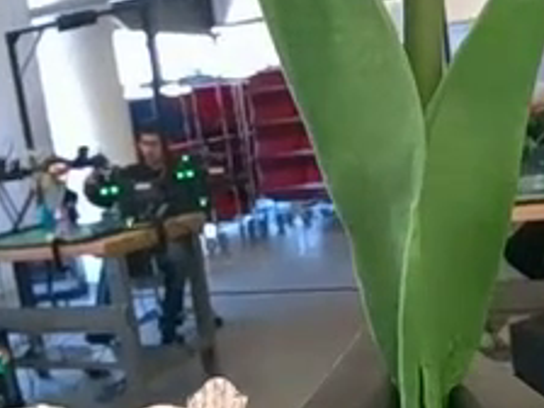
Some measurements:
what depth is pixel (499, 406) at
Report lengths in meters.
0.079 m

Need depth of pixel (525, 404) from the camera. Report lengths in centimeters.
8.0 cm

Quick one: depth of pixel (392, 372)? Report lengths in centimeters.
8.8 cm

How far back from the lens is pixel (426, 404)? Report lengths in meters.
0.085 m

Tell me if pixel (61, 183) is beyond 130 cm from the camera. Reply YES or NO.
YES

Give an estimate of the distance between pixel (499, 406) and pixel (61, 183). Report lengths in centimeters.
318.4 cm

